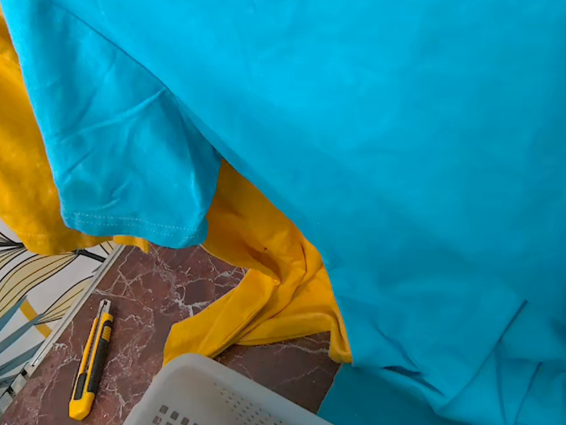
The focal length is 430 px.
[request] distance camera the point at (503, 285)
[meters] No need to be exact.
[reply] Depth: 0.34 meters.
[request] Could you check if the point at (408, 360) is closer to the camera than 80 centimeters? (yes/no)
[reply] Yes.
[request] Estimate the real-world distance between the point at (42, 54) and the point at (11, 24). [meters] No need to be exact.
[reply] About 0.02 meters, straight-line.
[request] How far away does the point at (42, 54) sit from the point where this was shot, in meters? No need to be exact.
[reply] It's roughly 0.23 meters from the lens.
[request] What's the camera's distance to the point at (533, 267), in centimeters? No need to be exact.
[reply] Maybe 29 centimeters.
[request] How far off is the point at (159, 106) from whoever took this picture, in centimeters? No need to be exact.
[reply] About 27 centimeters.
